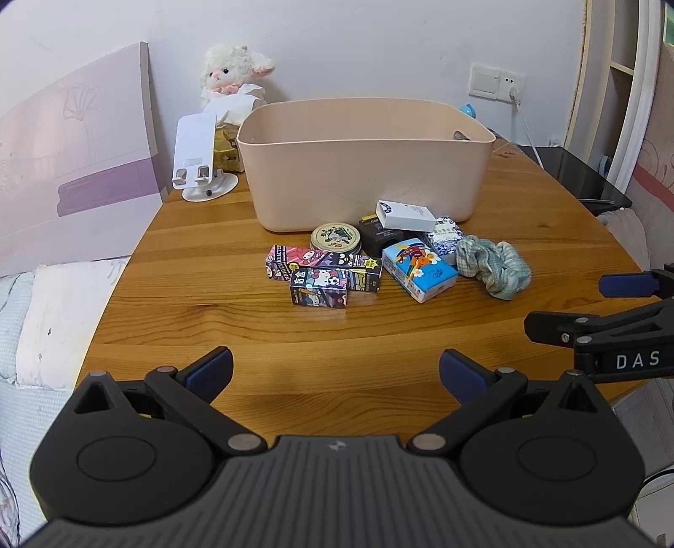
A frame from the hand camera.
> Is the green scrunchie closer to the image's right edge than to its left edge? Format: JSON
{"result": "yes"}
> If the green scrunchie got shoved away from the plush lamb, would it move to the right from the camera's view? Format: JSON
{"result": "yes"}
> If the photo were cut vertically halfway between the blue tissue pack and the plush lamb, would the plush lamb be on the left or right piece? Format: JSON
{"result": "left"}
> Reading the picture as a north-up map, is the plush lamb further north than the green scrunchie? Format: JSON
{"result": "yes"}
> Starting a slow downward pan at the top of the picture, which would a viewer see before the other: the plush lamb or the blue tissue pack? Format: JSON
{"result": "the plush lamb"}
